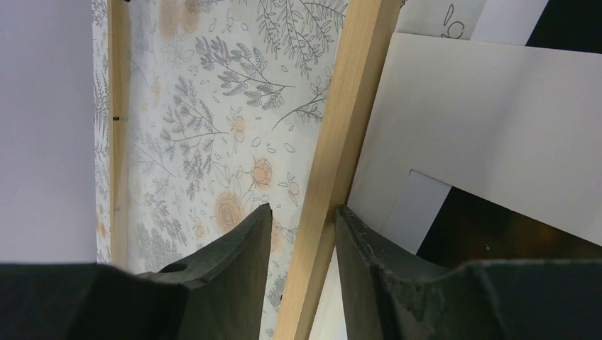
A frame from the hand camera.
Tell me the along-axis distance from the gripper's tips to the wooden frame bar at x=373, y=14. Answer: 1.6 inches or so.
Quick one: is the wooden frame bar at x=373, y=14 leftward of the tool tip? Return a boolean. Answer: false
